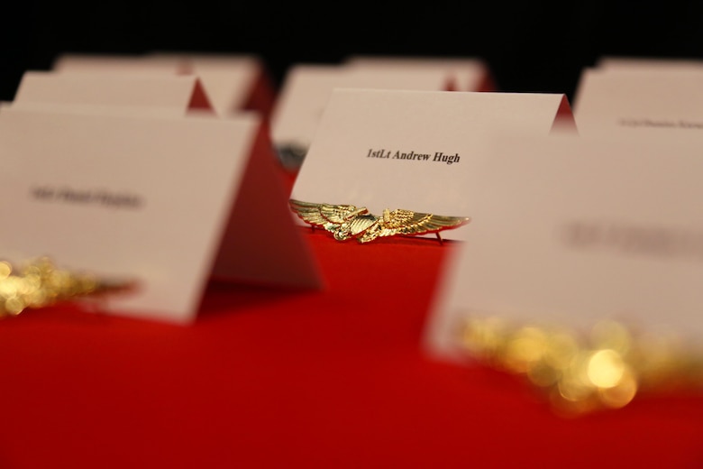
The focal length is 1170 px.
The distance from the camera to the gold aviator wings pin seen at (370, 222) is 460 mm.
Measured from the camera, pixel (59, 352) is 364 mm away.
The camera's distance to pixel (71, 361) comes out to 359 mm.
Pixel (207, 400) and the gold aviator wings pin seen at (370, 222) are 140 mm apart.
The depth of pixel (493, 250) is 348 mm.
In camera coordinates, pixel (207, 400) has a depth of 340 mm.
